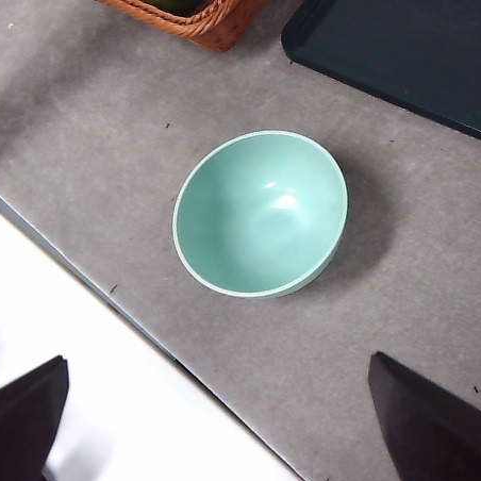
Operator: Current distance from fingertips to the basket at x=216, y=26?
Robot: Approximately 0.332 m
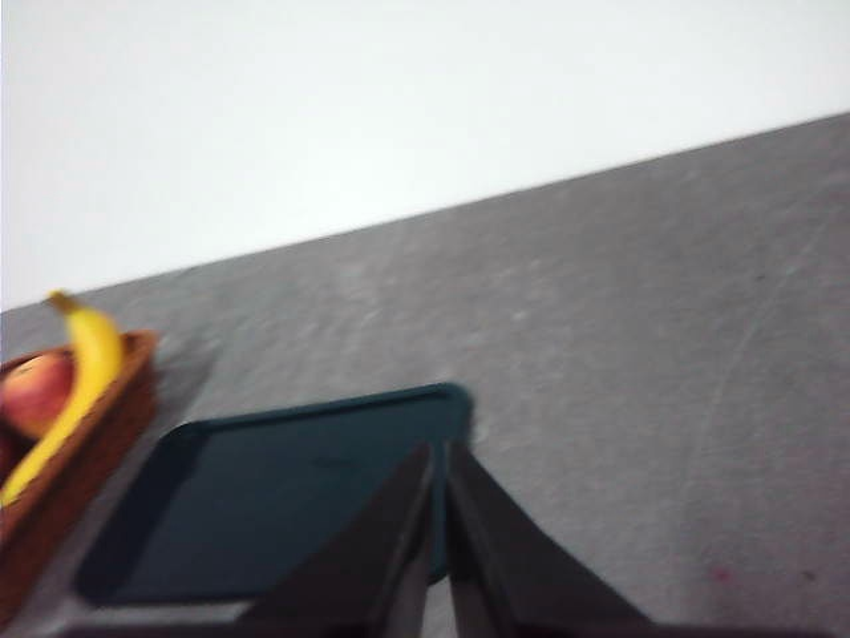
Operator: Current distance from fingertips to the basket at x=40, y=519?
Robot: Approximately 0.424 m
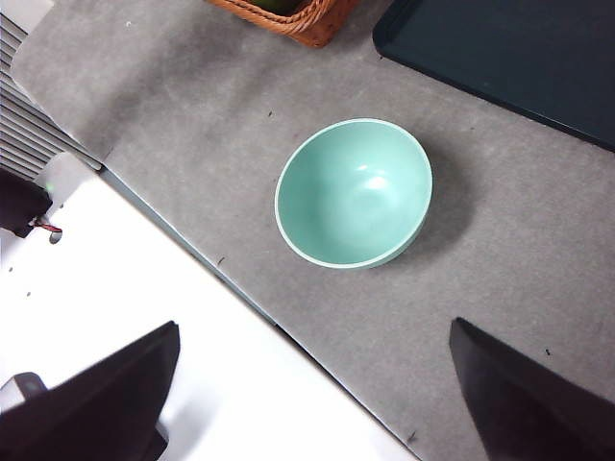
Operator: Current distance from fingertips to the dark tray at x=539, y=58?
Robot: Approximately 0.336 m
